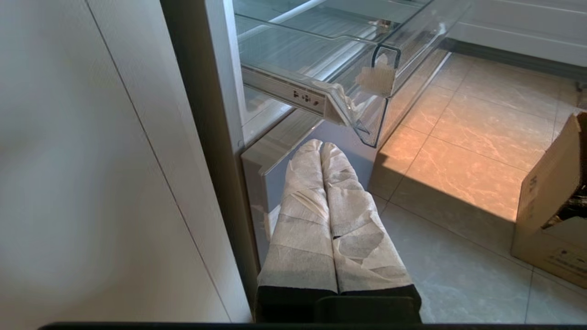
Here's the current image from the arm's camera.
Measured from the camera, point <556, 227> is 99.7 centimetres away.
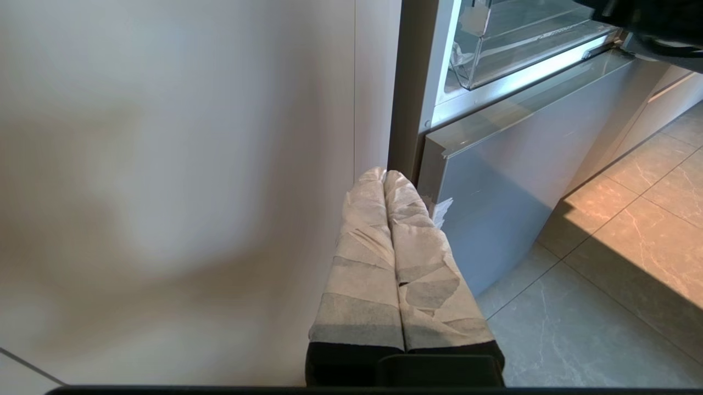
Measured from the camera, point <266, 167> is 44.1 centimetres away.
